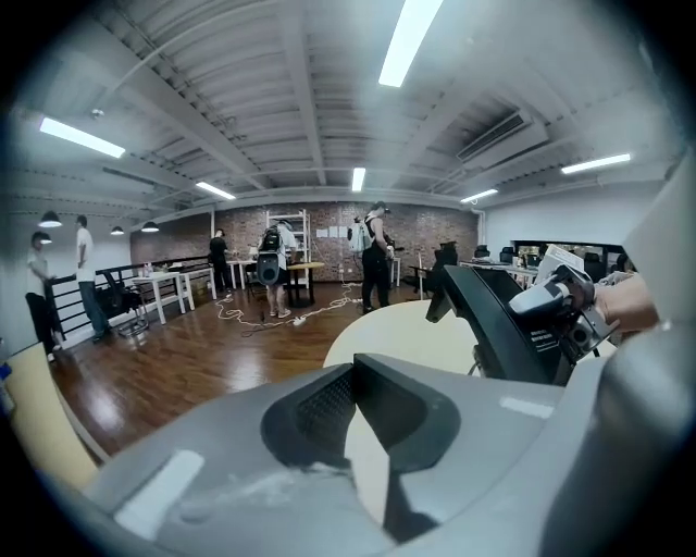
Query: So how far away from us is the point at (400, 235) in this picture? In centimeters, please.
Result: 450.4cm.
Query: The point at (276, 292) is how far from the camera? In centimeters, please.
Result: 229.0cm.
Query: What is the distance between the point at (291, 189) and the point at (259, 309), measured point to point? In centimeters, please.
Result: 299.9cm.
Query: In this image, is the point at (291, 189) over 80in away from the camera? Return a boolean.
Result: True
